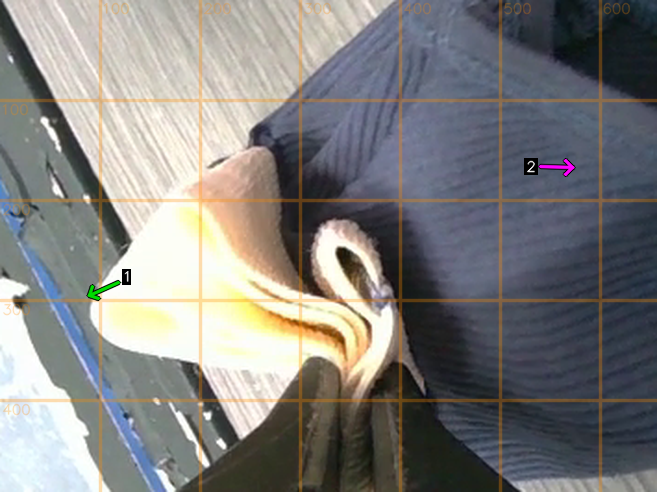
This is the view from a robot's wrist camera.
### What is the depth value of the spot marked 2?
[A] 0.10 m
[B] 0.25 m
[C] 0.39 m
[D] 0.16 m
[A]

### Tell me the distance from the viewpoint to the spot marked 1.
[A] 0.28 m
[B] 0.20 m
[A]

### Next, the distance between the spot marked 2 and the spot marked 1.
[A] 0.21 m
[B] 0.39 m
[A]

